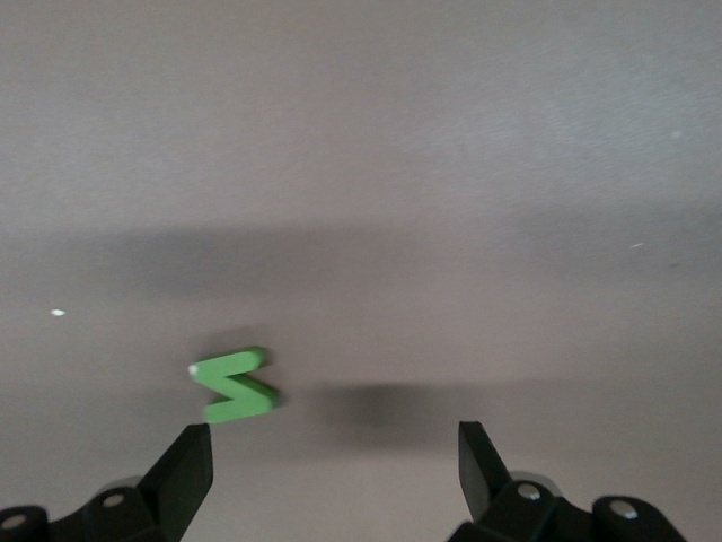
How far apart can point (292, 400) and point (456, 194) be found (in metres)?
0.12

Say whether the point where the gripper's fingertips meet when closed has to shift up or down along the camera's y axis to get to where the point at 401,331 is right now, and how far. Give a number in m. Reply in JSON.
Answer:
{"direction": "up", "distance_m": 0.034}

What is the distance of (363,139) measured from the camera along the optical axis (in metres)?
0.18

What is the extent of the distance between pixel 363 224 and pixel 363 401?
8.0cm

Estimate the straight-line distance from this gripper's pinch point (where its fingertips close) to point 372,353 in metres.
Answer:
0.04

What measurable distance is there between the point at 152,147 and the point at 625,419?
0.782ft

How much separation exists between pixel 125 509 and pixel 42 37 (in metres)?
0.19

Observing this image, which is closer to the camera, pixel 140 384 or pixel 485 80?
pixel 485 80

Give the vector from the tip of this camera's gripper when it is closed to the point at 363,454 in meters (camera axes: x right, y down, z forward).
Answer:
(0.011, 0.025, 0.039)

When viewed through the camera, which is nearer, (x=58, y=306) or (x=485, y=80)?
(x=485, y=80)

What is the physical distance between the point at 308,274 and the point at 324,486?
4.02 inches

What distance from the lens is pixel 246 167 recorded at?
7.28 inches

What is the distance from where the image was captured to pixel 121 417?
8.22 inches

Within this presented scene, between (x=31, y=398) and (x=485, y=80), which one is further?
(x=31, y=398)

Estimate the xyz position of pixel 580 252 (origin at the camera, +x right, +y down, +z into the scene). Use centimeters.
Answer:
(9.0, -0.9, 18.1)

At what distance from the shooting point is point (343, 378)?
0.20m

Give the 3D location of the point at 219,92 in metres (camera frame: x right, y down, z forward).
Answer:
(-0.060, -0.075, 0.181)

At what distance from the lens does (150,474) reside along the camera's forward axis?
0.12 m

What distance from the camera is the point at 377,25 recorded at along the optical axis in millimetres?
172

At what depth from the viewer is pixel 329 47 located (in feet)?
0.57

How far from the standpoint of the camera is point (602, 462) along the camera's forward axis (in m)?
0.20

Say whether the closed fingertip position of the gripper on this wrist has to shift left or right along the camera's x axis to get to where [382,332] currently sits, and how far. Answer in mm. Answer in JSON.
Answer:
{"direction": "right", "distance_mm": 19}

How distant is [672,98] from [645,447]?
0.486ft

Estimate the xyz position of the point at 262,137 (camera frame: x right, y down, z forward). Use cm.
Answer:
(-4.2, -5.7, 18.2)

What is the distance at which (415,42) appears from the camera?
172 mm
